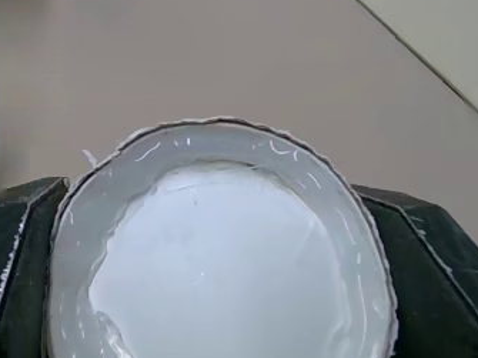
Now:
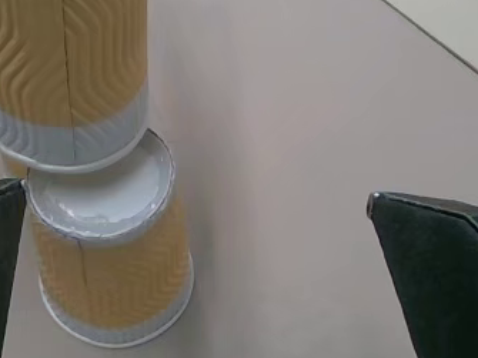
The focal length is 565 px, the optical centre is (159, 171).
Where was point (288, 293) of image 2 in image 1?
out of view
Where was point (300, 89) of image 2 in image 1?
[231, 100]
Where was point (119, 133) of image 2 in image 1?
moved
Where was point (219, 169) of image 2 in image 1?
hidden
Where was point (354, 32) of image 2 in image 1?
[313, 33]
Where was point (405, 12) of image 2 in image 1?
[381, 13]
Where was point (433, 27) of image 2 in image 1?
[412, 34]
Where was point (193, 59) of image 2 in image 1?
[106, 54]
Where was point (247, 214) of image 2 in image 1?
hidden
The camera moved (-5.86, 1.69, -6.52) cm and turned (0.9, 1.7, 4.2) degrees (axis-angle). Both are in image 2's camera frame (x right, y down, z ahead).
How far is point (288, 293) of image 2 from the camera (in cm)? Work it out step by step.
In image 1: out of view, so can't triangulate
Estimated depth ~ 25.1 cm
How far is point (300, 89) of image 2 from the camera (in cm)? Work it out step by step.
In image 1: (231, 100)
Lens distortion: small
With the camera's turn undone = (231, 100) rotated by (-0.9, -1.7, -4.2) degrees = (209, 105)
Shift in x = 209 - 300 = -91 px
Pixels from centre = 209 - 159 = 50 px
Depth = (focal length * move right - pixels from centre * move ahead) / shift = (565 * (-5.86) - 50 * (-6.52)) / (-91) = (-3310.9 - (-326)) / (-91) = -2984.9 / (-91) = 32.8 cm
